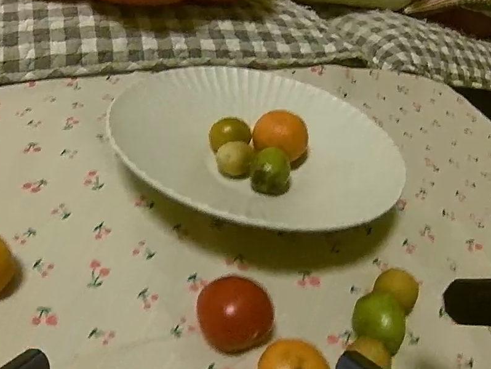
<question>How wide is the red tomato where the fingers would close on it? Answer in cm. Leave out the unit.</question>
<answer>3.6</answer>
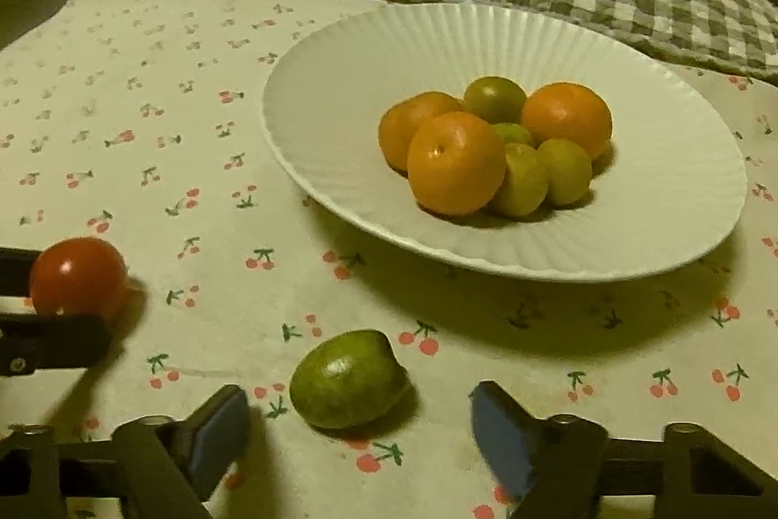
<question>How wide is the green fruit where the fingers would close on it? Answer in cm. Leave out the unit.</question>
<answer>3.2</answer>
